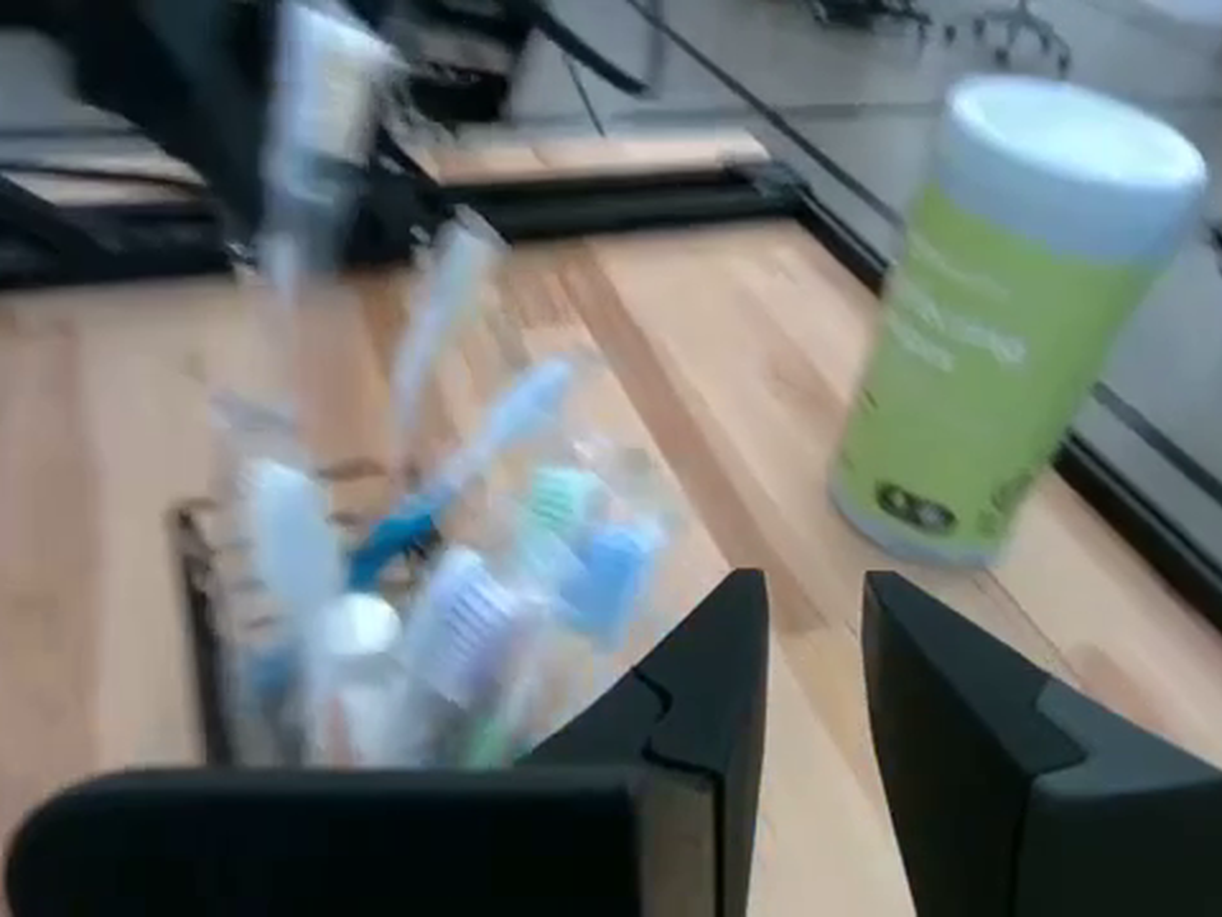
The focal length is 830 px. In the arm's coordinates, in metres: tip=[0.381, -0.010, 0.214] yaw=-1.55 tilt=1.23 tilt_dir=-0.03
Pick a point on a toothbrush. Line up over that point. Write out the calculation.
Toothbrush: pixel (523, 416)
Going straight down, the gripper lands: below the image
Gap right in the image ~ -0.065 m
Gap up in the image ~ 0.131 m
Image right, in the arm's axes = (cos(yaw), sin(yaw)) = (cos(-1.55), sin(-1.55)) = (0.021, -1.000)
Image up, in the arm's axes = (-sin(yaw), cos(yaw)) = (1.000, 0.021)
Move = gap right * image right + gap up * image up = -0.065 * (0.021, -1.000) + 0.131 * (1.000, 0.021) = (0.130, 0.068) m
Target = tip + move = (0.381, -0.010) + (0.130, 0.068) = (0.511, 0.058) m
Distance to move = sqrt(0.130**2 + 0.068**2) = 0.147 m
Lined up before moving (within 0.02 m)? 0.147 >= 0.02, so no
